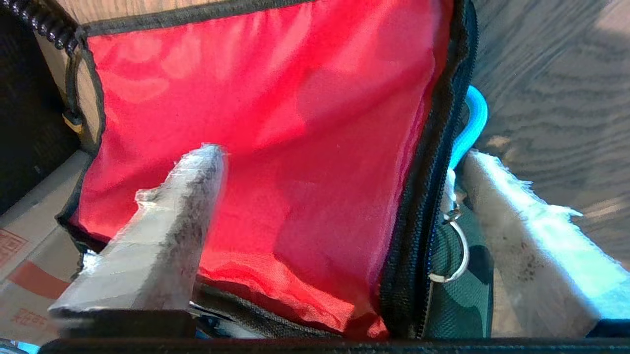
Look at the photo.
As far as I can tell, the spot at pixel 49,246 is 0.365 m from the camera.
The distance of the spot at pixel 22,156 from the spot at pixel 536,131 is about 0.439 m.
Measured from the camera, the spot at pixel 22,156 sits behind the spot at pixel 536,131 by 0.096 m.
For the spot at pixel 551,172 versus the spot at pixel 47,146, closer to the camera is the spot at pixel 551,172.
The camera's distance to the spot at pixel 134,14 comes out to 0.224 m.
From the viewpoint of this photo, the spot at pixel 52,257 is 0.364 m away.
